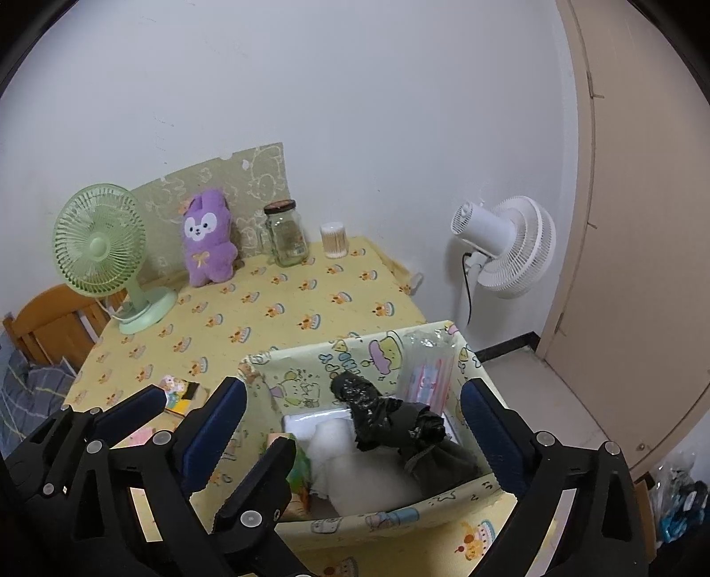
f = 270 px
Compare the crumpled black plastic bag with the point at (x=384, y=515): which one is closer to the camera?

point at (x=384, y=515)

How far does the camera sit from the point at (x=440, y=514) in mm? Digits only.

114

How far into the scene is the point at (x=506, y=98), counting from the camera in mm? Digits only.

563

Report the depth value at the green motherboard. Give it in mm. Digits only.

Green motherboard not visible

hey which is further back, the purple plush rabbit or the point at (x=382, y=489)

purple plush rabbit

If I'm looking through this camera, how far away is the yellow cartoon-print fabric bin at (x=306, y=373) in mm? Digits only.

239

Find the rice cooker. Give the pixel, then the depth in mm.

Not in the image

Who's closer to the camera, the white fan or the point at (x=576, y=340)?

white fan

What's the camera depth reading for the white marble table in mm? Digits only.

No white marble table visible

